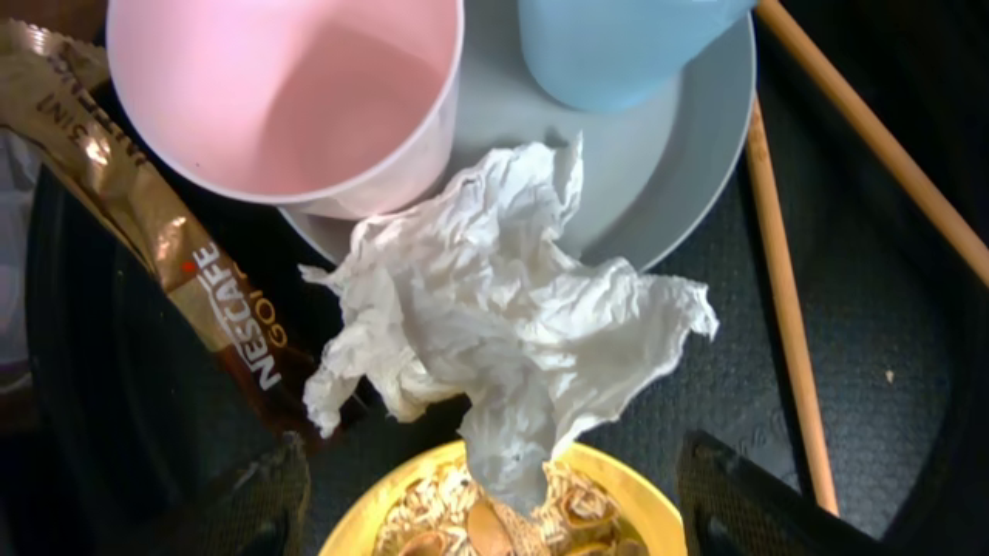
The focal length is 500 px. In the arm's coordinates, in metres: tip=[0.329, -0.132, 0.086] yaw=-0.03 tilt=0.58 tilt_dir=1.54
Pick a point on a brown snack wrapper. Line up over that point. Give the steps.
Brown snack wrapper: at (53, 67)
Spot straight below the gripper: (491, 439)
Gap right in the picture ≈ -0.134 m
Gap up in the picture ≈ 0.102 m
Picture right, in the arm's axes = (cos(yaw), sin(yaw)) = (cos(-0.03), sin(-0.03)) = (1.000, -0.030)
Picture up, in the arm's axes = (-sin(yaw), cos(yaw)) = (0.030, 1.000)
Move = gap right · picture right + gap up · picture up = -0.134 · (1.000, -0.030) + 0.102 · (0.030, 1.000) = (-0.131, 0.106) m
Goal = tip + move = (0.329, -0.132) + (-0.131, 0.106) = (0.198, -0.026) m
Length of the move = √((-0.131)² + 0.106²) = 0.169 m
Already lined up (within 0.02 m)? 0.169 ≥ 0.02, so no
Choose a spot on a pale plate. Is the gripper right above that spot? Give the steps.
Pale plate: at (660, 147)
Spot straight below the gripper: (491, 439)
Gap right in the picture ≈ 0.064 m
Gap up in the picture ≈ 0.096 m
Picture right, in the arm's axes = (cos(yaw), sin(yaw)) = (cos(-0.03), sin(-0.03)) = (1.000, -0.030)
Picture up, in the arm's axes = (-sin(yaw), cos(yaw)) = (0.030, 1.000)
Move = gap right · picture right + gap up · picture up = 0.064 · (1.000, -0.030) + 0.096 · (0.030, 1.000) = (0.067, 0.094) m
Goal = tip + move = (0.329, -0.132) + (0.067, 0.094) = (0.396, -0.038) m
Length of the move = √(0.067² + 0.094²) = 0.115 m
Lined up (within 0.02 m)? 0.115 ≥ 0.02, so no
